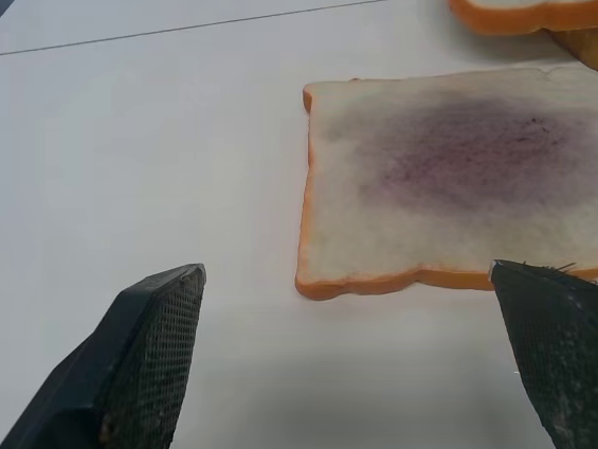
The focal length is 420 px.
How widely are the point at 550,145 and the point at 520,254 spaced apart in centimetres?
5.3

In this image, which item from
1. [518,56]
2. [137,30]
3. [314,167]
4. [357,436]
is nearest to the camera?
[357,436]

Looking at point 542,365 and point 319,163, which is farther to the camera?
point 319,163

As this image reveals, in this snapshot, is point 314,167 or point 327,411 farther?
point 314,167

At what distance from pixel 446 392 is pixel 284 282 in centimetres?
5.9

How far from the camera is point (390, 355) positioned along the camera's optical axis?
11.5 cm

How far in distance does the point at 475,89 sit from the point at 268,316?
133 millimetres

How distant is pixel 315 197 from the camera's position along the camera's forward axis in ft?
0.514

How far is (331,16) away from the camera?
244 millimetres

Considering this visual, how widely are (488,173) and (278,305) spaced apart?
0.292ft

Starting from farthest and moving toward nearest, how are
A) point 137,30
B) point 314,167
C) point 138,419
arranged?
point 137,30
point 314,167
point 138,419

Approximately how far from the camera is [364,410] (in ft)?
0.344

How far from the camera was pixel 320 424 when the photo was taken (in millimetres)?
103

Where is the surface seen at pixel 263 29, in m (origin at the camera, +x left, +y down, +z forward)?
(0.021, -0.114, 0.248)

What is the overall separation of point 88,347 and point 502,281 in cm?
8.3

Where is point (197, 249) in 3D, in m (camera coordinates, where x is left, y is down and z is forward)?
(0.036, 0.009, 0.151)

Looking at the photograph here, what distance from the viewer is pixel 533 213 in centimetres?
13.7

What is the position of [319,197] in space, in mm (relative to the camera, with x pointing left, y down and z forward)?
(-7, -10, 156)

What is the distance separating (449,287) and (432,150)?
0.058m

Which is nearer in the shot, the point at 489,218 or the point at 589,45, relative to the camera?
the point at 489,218

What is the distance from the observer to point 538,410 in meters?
0.077

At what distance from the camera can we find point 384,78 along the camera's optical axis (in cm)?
20.0

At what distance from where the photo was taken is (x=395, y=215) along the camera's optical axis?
0.146m
